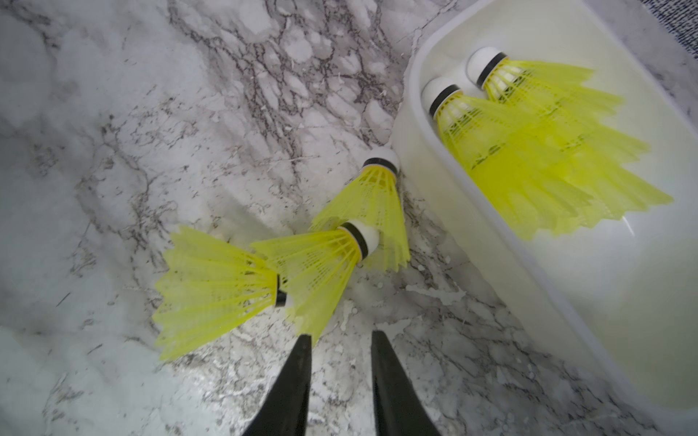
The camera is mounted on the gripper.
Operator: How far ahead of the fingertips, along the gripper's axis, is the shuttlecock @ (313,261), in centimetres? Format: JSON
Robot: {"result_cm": 5.1}
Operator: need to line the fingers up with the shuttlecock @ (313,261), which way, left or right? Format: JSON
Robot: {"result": "left"}
